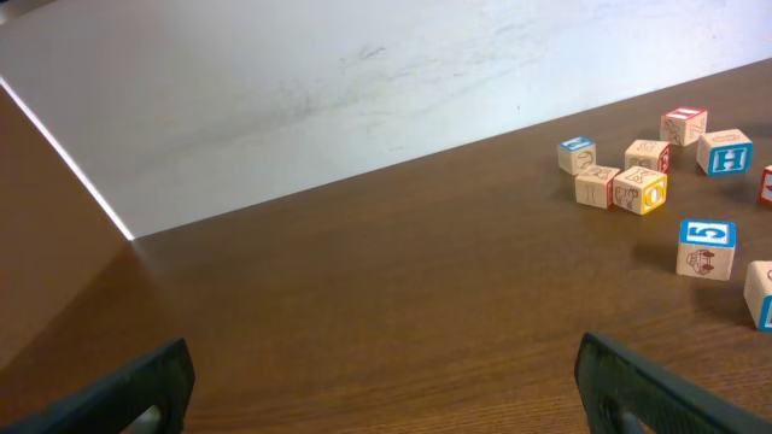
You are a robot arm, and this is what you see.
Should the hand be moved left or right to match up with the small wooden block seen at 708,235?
right
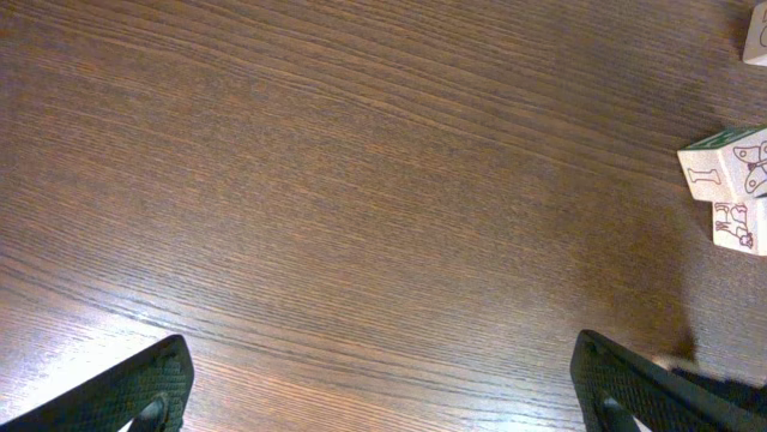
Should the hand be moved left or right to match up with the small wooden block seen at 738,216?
right
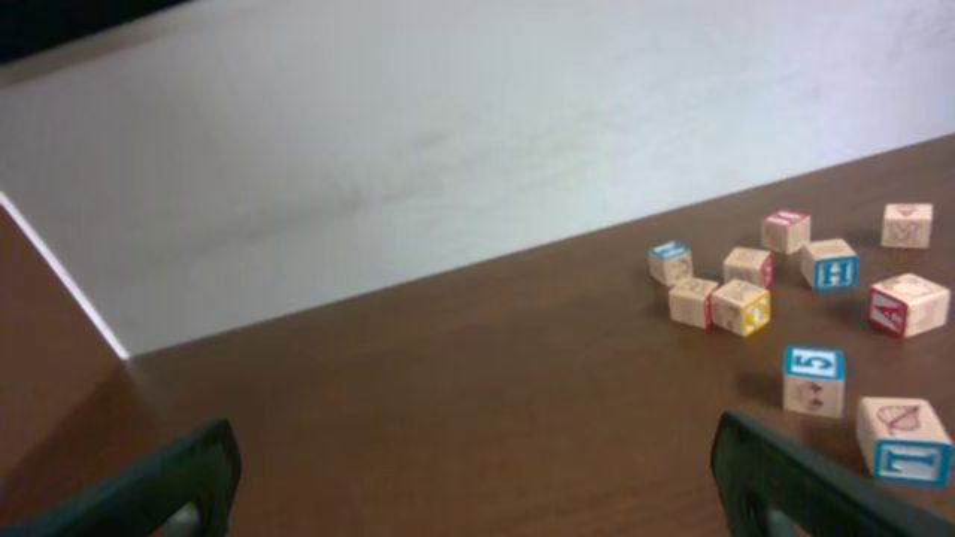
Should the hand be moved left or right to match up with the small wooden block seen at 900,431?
right
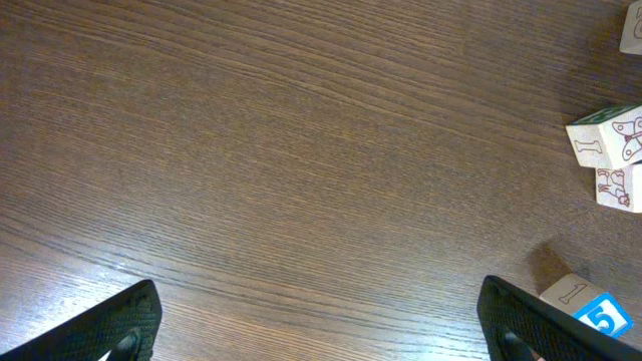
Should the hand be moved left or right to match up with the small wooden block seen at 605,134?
right
